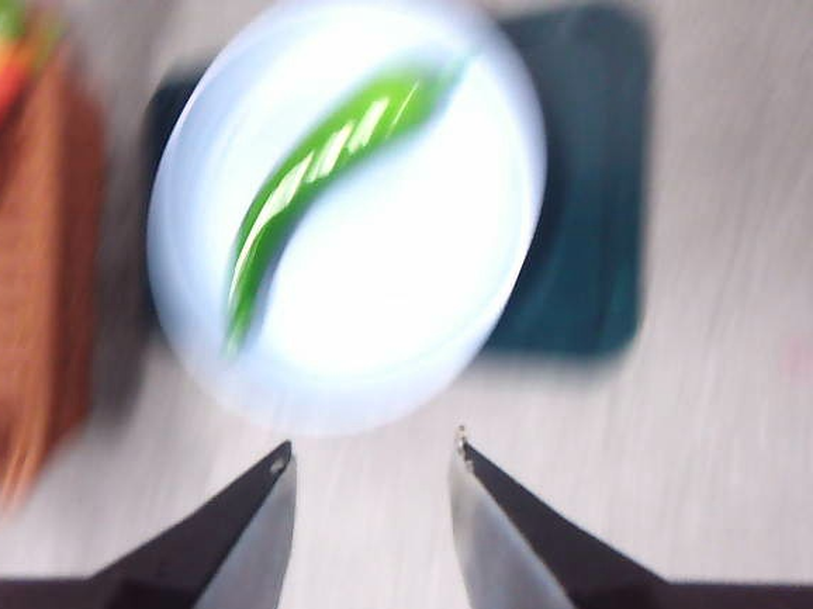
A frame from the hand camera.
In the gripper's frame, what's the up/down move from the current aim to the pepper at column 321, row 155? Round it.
Up 4 cm.
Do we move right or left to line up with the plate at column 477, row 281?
Right.
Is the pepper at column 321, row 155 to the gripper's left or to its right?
Left.
